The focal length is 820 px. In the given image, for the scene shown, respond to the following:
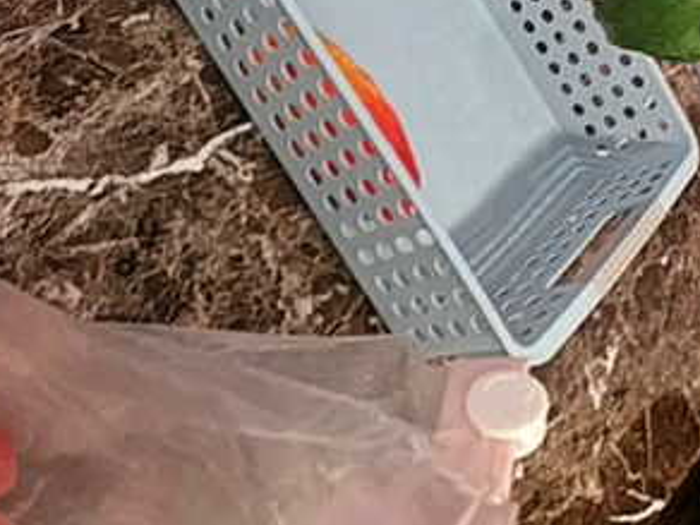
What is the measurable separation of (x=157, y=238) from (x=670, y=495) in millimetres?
374

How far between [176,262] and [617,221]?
23.3 cm

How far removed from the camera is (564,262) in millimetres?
416

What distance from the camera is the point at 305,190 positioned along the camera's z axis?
1.266 ft

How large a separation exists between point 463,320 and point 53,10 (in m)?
0.229

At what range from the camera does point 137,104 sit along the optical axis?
0.359 meters

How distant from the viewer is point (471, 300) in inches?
13.43

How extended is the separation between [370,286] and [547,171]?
6.25 inches

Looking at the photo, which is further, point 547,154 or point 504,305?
point 547,154

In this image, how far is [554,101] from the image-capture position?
0.495 metres

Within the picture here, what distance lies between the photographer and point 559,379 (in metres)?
0.468

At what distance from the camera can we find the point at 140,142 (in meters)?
0.356

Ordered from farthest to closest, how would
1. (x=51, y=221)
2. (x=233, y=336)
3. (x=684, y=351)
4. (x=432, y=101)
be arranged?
(x=684, y=351) > (x=432, y=101) > (x=233, y=336) > (x=51, y=221)

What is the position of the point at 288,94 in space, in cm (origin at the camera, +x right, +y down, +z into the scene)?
(-2.6, -7.2, 34.9)

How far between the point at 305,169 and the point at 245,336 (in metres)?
0.082

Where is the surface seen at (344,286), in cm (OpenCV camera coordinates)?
(-0.3, 1.2, 39.9)

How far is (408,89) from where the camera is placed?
17.44 inches

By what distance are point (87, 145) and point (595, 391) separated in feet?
1.068

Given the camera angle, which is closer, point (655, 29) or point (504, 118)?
point (655, 29)

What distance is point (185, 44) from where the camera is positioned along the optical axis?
37.7cm

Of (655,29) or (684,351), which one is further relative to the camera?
(684,351)

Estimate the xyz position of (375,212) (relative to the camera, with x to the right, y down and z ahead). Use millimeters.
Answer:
(11, -22, 356)

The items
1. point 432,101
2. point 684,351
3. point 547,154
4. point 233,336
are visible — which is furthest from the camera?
point 684,351
